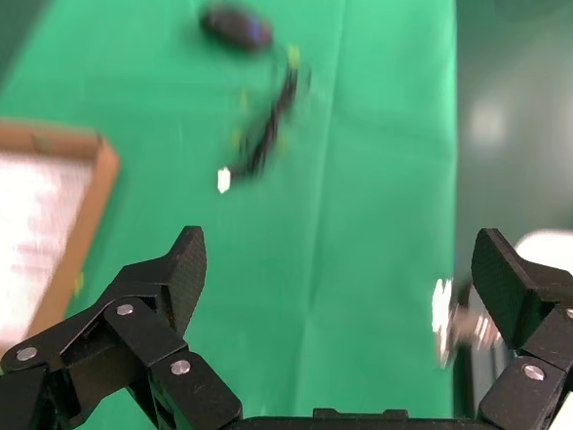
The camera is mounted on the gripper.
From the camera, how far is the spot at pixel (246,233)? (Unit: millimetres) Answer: 461
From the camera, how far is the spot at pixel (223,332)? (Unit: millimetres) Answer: 418
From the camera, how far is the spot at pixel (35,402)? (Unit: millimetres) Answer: 82
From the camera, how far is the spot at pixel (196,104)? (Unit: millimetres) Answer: 534
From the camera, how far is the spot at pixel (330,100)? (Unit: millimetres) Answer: 532
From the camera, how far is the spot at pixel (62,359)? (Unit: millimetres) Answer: 97
